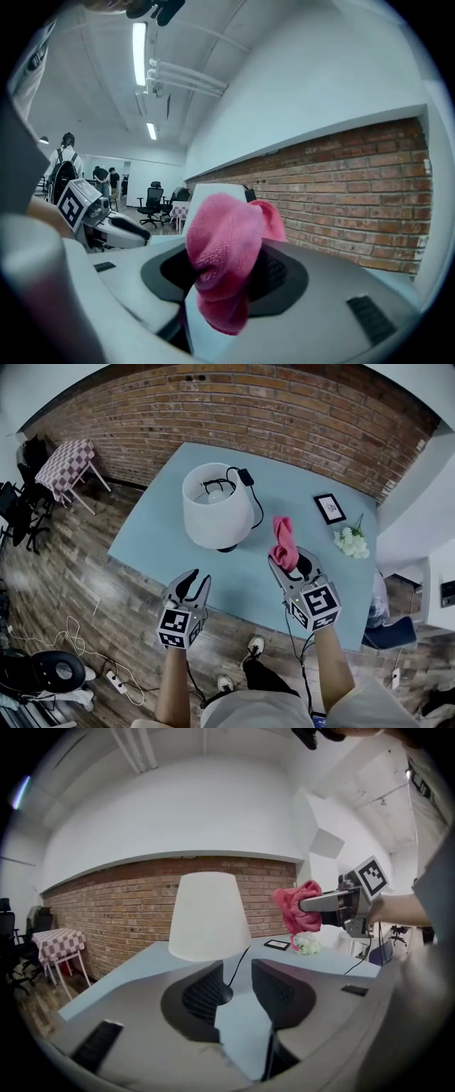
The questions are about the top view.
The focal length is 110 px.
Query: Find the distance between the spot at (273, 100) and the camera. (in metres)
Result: ~0.647 metres
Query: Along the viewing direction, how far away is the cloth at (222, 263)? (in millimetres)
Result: ~62 millimetres
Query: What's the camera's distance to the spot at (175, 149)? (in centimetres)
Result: ~421.0 centimetres
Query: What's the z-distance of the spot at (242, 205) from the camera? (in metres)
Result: ~0.087 metres
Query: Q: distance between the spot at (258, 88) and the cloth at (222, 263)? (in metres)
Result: ~1.212 metres
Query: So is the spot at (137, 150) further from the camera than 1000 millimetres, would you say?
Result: yes
